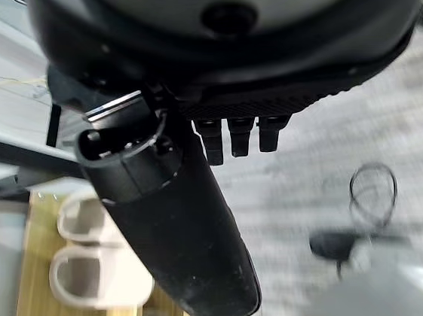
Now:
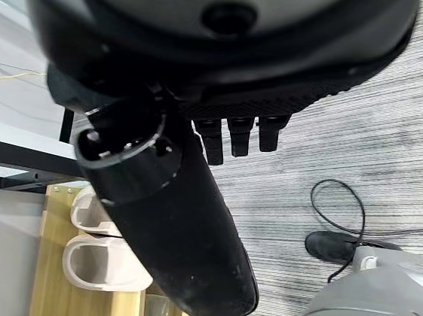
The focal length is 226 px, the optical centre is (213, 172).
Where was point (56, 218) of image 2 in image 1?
[42, 229]
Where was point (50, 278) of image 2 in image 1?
[36, 297]
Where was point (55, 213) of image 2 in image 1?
[40, 223]
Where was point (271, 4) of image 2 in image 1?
on the gripper
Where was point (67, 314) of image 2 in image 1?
out of view
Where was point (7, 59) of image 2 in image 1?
out of view
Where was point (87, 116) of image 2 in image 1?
on the gripper
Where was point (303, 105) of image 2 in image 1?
on the gripper
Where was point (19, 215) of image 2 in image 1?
out of view
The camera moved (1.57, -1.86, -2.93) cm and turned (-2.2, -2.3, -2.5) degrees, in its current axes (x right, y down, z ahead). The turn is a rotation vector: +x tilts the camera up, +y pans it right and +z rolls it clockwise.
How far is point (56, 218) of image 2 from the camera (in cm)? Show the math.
In image 1: (42, 229)
Lens distortion: small
Corrected for the turn = (42, 229) rotated by (2.2, 2.3, 2.5) degrees = (55, 211)
Parallax in y = 211 - 218 = -7 px, too small to triangulate
Estimated depth ≈ 49.1 cm
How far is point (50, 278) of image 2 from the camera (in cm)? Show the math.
In image 1: (36, 297)
Lens distortion: small
Corrected for the turn = (36, 297) rotated by (2.2, 2.3, 2.5) degrees = (49, 275)
Parallax in y = 275 - 278 = -3 px, too small to triangulate
Estimated depth ≈ 46.8 cm
